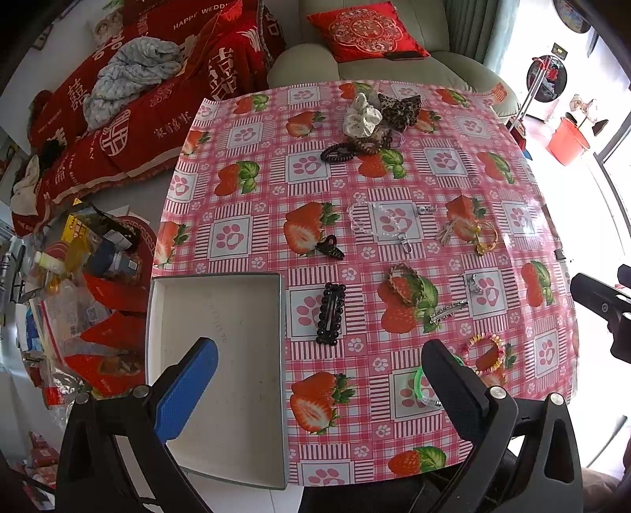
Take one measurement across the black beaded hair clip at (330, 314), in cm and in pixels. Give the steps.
Actual span ~ 7.8 cm
Endpoints: (326, 344), (335, 283)
Span in the image = sqrt((335 - 326)**2 + (344 - 283)**2) = 62 px
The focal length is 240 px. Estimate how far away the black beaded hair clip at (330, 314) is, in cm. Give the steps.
Depth = focal length * actual span / span in the image = 240 * 7.8 / 62 = 30.2 cm
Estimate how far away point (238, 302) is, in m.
0.32
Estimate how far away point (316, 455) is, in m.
0.25
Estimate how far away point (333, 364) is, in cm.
28.7
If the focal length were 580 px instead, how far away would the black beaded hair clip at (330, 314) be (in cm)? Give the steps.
Depth = focal length * actual span / span in the image = 580 * 7.8 / 62 = 73.0 cm
